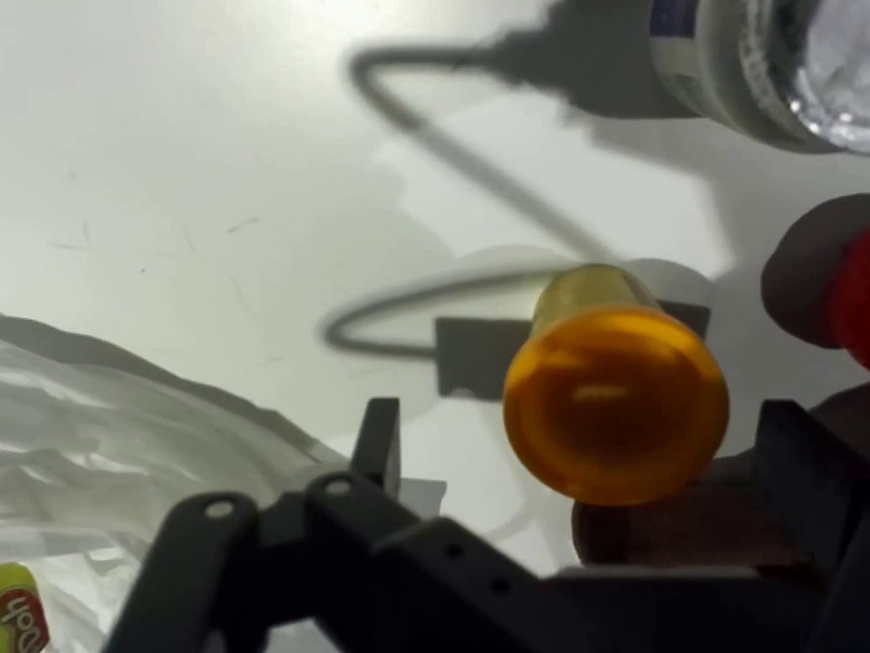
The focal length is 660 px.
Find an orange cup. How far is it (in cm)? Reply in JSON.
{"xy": [616, 408], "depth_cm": 15.4}
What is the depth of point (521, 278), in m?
0.202
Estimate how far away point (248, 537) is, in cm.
10.2
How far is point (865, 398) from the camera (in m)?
0.204
